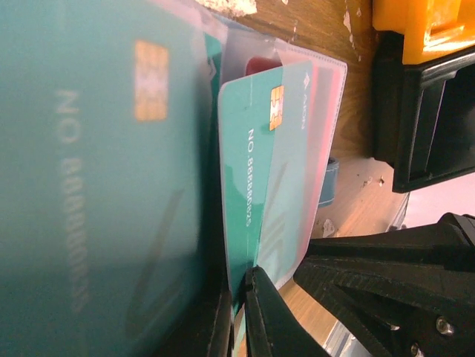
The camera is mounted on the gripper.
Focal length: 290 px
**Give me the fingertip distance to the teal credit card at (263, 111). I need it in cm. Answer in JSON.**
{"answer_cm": 5.6}

